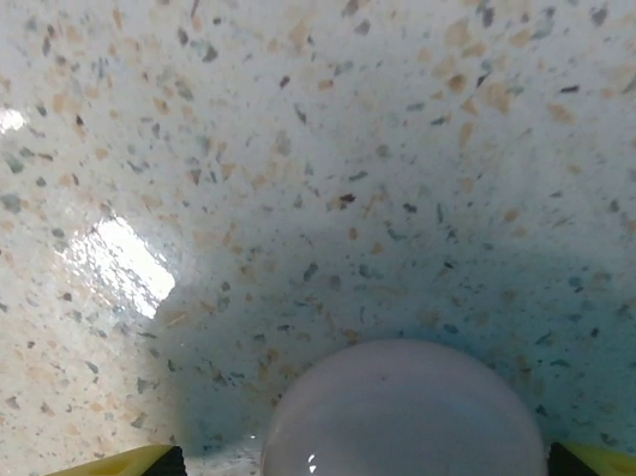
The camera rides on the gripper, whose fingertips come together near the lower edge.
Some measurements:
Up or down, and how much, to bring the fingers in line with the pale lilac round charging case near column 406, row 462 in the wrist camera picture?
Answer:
Up by 1.4 cm
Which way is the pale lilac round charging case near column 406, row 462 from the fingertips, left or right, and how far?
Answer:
Right by 0.6 cm
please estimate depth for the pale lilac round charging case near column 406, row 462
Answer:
7.6 cm
